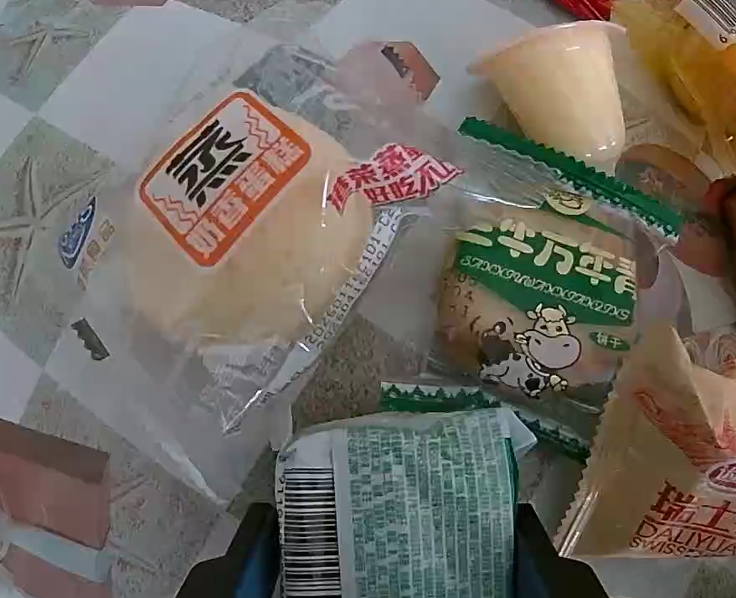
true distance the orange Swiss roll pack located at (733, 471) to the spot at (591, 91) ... 10cm.
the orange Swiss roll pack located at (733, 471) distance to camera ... 9cm.
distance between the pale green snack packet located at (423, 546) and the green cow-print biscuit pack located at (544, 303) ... 6cm.
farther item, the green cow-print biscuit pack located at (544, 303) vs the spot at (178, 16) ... The spot at (178, 16).
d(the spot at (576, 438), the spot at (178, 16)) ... 19cm.
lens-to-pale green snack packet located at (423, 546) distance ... 9cm.
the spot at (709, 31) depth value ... 13cm.
